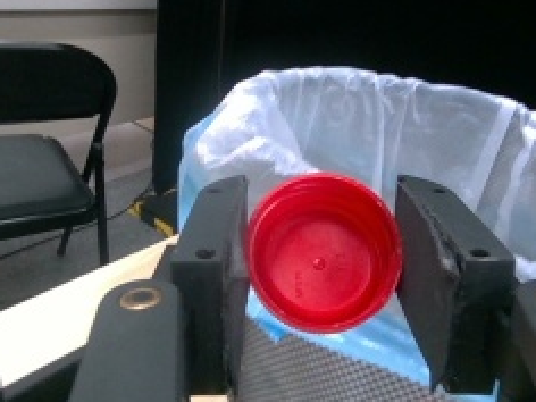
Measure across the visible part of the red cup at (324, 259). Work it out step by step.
Actual size ≈ 3.0 cm
Opposite edges: (324, 173), (324, 332)
Size in pixels = 332 - 173 = 159 px
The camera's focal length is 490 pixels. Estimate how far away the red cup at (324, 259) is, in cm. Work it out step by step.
Distance = focal length × actual size / size in pixels = 490 × 3.0 / 159 = 9.2 cm
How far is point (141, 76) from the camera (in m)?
1.822
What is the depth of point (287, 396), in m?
0.249
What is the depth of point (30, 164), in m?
1.130
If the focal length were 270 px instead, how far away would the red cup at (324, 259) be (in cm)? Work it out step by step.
Distance = focal length × actual size / size in pixels = 270 × 3.0 / 159 = 5.1 cm
